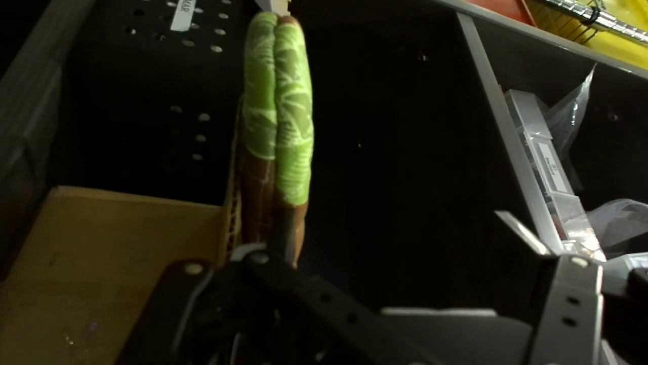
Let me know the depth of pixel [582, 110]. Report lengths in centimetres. Roughly 55.6 centimeters.
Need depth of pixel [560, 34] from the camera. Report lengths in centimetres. Roughly 71.4 centimeters.
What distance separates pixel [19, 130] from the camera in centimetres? Roughly 20.7 centimeters.
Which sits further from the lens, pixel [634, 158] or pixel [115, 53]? Pixel [634, 158].
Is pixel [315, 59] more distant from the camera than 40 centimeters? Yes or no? Yes.
